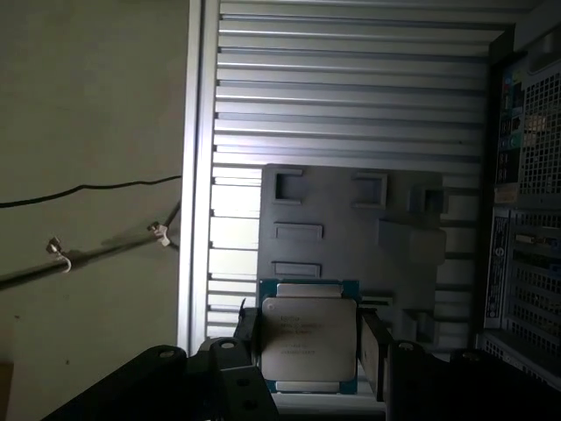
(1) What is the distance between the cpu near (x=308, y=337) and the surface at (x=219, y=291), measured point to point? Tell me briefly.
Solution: They're about 29.5 cm apart.
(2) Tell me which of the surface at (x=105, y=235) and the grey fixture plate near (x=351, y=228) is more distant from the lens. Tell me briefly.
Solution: the surface at (x=105, y=235)
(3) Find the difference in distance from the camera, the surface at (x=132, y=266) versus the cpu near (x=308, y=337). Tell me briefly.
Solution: The surface at (x=132, y=266) sits 110.3 cm further back.
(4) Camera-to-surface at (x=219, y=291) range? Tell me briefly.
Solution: Depth: 43.4 cm.
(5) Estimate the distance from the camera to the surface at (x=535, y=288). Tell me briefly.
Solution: Maybe 35.0 cm.
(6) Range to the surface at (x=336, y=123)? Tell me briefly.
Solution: The surface at (x=336, y=123) sits about 41.9 cm away.
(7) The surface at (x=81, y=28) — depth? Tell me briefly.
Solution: It's 123.5 cm away.
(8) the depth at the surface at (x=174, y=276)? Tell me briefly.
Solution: Maybe 125.5 cm.
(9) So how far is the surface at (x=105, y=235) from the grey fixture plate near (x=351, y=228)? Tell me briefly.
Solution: My estimate is 111.2 cm.
